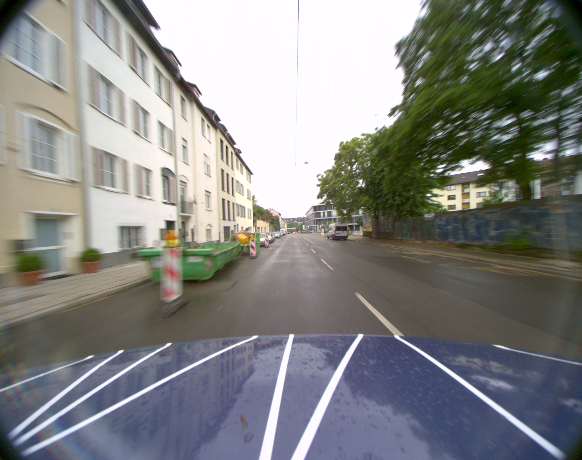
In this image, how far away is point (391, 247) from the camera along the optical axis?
1722 cm

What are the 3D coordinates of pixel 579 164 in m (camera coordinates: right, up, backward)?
(10.88, 2.58, -7.73)

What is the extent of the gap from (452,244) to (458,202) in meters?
57.7

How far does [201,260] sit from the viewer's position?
591cm

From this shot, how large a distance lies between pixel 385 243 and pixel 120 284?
71.0ft

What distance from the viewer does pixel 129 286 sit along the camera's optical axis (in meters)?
6.33

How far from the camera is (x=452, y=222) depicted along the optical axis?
13.4m

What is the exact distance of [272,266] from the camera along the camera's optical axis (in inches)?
384

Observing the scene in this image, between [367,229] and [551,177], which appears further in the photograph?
[367,229]

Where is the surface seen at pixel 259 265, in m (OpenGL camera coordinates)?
(-1.63, -1.65, -10.09)

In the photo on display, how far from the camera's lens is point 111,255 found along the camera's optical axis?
9040 mm

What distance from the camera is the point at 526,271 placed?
709cm

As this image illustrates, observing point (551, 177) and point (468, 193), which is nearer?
point (551, 177)

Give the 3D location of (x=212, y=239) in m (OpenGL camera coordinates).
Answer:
(-7.79, -0.66, -19.98)

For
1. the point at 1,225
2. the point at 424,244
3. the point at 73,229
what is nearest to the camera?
the point at 1,225

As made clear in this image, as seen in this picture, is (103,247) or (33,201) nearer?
(33,201)

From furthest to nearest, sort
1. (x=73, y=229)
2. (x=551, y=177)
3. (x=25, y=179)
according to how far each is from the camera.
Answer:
(x=551, y=177), (x=73, y=229), (x=25, y=179)

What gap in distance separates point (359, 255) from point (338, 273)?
5.93 m

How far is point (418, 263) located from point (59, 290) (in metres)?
13.5

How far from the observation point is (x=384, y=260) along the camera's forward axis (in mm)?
11126

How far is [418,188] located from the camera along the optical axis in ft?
62.2

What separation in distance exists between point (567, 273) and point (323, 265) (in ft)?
25.4

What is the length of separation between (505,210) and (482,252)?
2.55 metres
